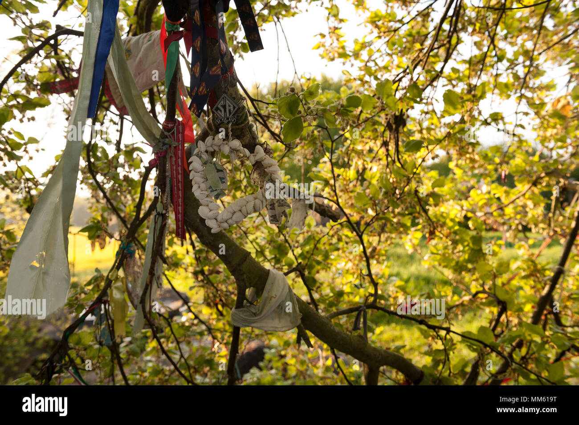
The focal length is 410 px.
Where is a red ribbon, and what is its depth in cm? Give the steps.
Position in the image: (182, 100)
Endpoints: (164, 15), (190, 142)
Apparent size = √((190 − 164)² + (142 − 15)²) = 130 px
Real size ≈ 25.9 cm
Distance = focal length × real size ÷ apparent size = 410 × 25.9 ÷ 130 = 81.7 cm
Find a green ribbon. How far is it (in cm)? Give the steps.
Position in the image: (171, 55)
Endpoints: (168, 89), (173, 23)
Apparent size = √((173 − 168)² + (89 − 23)²) = 66 px
Real size ≈ 12.0 cm
Distance = focal length × real size ÷ apparent size = 410 × 12.0 ÷ 66 = 74.5 cm
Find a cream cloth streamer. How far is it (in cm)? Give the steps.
Position in the image: (270, 307)
Endpoints: (235, 325), (293, 293)
Apparent size = √((293 − 235)² + (325 − 293)²) = 66 px
Real size ≈ 13.6 cm
Distance = focal length × real size ÷ apparent size = 410 × 13.6 ÷ 66 = 84.5 cm
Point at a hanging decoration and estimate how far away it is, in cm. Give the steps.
Position in the image: (214, 191)
Endpoints: (193, 153), (279, 223)
Apparent size = √((279 − 193)² + (223 − 153)²) = 111 px
Real size ≈ 20.2 cm
Distance = focal length × real size ÷ apparent size = 410 × 20.2 ÷ 111 = 74.6 cm
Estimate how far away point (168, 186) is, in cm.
82.0
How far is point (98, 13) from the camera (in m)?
0.67
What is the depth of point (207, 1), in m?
0.69
